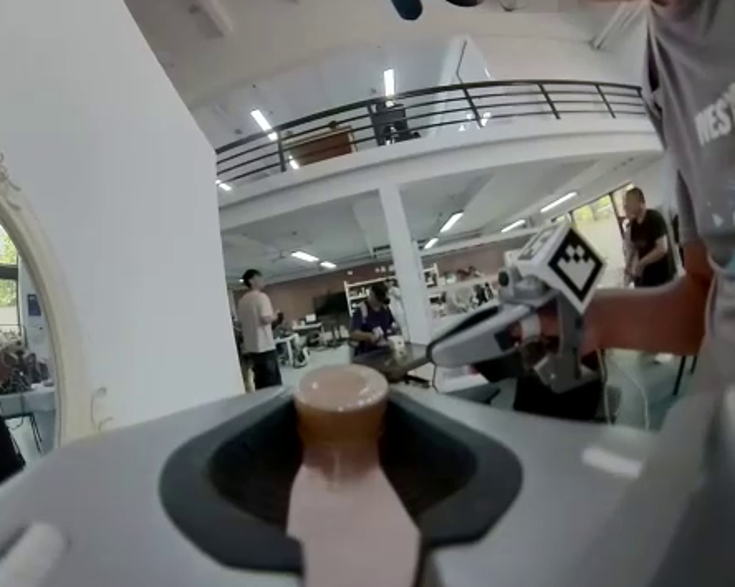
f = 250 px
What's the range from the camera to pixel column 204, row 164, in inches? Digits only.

31.4

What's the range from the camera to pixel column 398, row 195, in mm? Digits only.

2481

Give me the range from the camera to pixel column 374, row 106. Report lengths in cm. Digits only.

260.8

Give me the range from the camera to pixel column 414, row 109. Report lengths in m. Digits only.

2.673

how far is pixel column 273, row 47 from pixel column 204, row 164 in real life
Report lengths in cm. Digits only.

327.3

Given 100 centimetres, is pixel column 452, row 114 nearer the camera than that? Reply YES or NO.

NO

